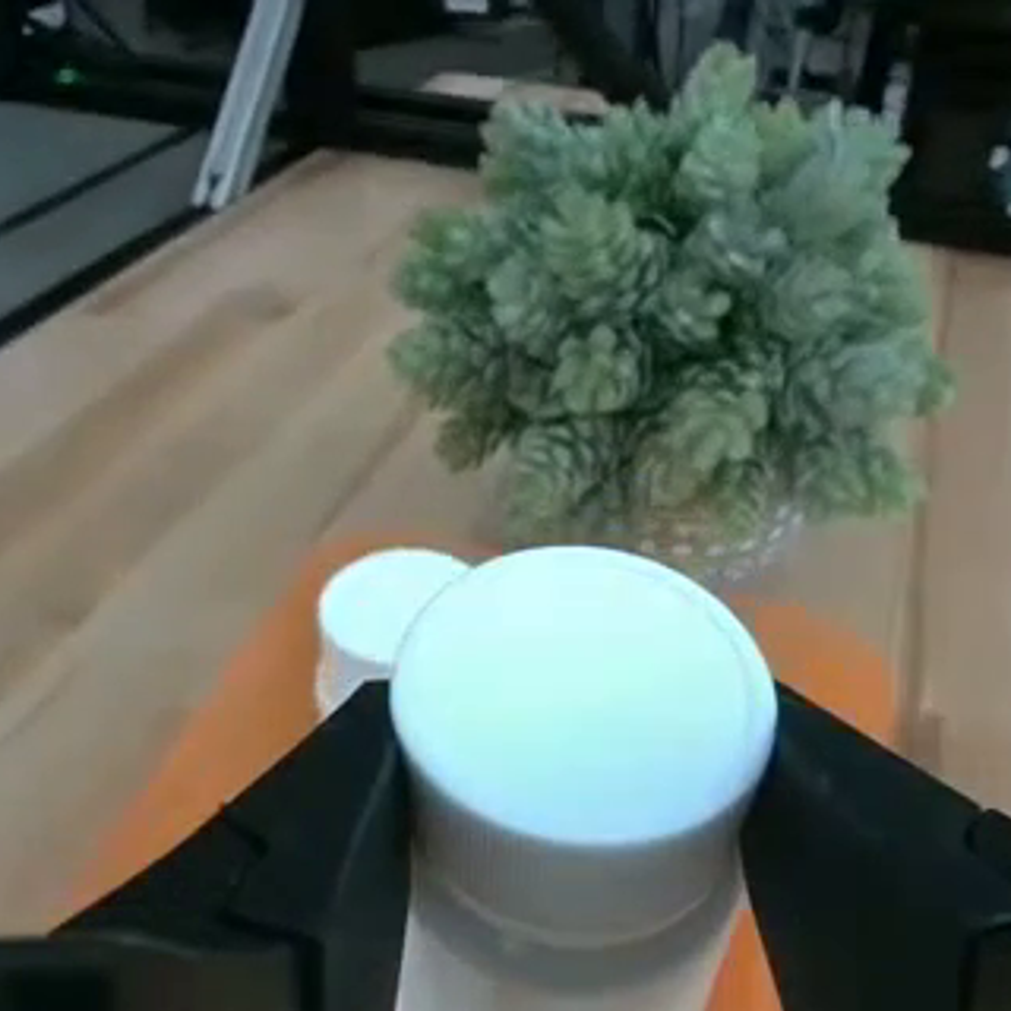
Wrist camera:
[request] The direction from the plant to the cap at 582,690 in the image: down or up?
[reply] down
[request] Is the cap at 582,690 too wide to grasp if the fingers open to 0.01 metres? Reply YES or NO.
[reply] YES
[request] Using the plant as the baseline, is the cap at 582,690 farther from the camera or closer to it?
[reply] closer
[request] Identify the direction, left or right, in which the plant must move to be horizontally centred in the picture.
[reply] left
